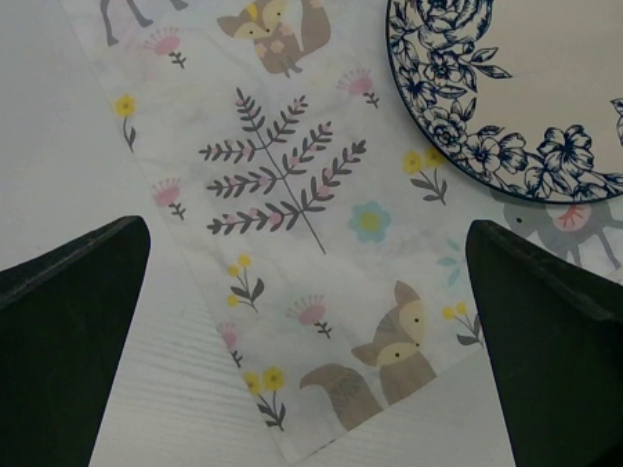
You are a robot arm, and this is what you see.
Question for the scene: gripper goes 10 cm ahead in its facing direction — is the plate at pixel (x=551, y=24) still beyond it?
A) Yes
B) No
A
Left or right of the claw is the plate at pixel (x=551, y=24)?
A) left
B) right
B
